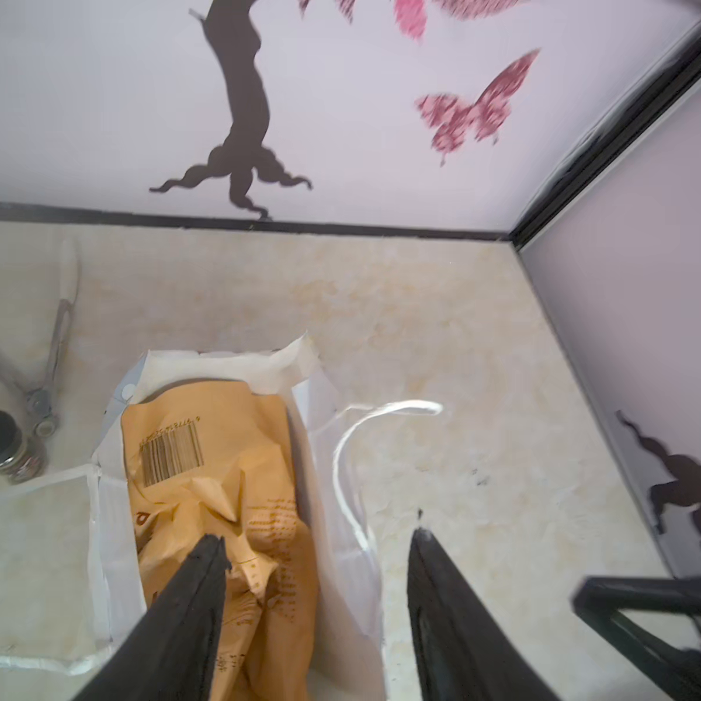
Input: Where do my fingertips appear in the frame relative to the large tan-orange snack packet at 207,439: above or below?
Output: below
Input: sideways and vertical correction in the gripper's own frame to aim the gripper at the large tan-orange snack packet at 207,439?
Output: left: 7.3 cm / down: 10.2 cm
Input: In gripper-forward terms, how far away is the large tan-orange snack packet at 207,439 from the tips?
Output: 16.0 cm
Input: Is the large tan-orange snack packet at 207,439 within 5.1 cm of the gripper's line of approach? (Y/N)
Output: N
